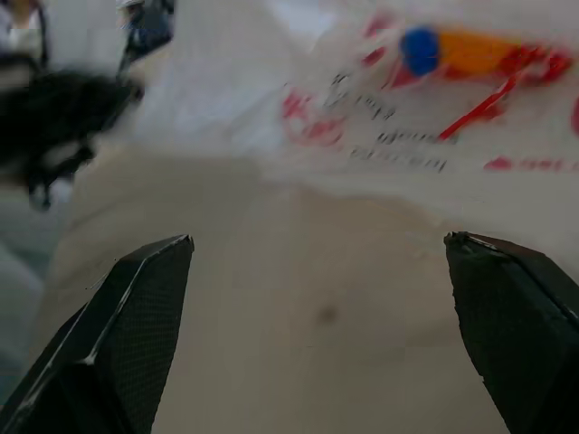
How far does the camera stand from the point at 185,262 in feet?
0.316

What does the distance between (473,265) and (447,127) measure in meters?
0.141

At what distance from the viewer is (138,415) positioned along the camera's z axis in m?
0.064

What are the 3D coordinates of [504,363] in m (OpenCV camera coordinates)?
(0.044, 0.030, 0.071)

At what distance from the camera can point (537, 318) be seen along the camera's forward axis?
0.203 ft

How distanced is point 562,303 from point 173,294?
78 millimetres

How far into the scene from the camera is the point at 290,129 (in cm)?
26.4

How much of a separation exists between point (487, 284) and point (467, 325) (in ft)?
0.047

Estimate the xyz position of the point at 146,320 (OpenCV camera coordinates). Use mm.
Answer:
(-27, 20, 70)

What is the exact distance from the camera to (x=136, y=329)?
0.066 m

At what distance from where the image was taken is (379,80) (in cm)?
25.9

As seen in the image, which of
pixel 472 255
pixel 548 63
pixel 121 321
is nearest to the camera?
pixel 121 321

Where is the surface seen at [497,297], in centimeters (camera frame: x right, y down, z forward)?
(4.4, 1.7, 7.4)

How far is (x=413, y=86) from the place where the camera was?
0.783 ft

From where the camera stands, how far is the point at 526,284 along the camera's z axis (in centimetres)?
6.7

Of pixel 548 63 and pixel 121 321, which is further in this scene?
pixel 548 63

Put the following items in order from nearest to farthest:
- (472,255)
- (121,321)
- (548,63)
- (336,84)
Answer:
1. (121,321)
2. (472,255)
3. (548,63)
4. (336,84)

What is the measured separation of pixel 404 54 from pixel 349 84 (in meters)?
0.044

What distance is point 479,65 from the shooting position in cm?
22.3

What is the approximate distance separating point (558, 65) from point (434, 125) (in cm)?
7.3

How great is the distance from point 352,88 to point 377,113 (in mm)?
41

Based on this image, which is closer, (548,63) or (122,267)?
(122,267)

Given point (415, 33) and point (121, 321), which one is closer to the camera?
point (121, 321)
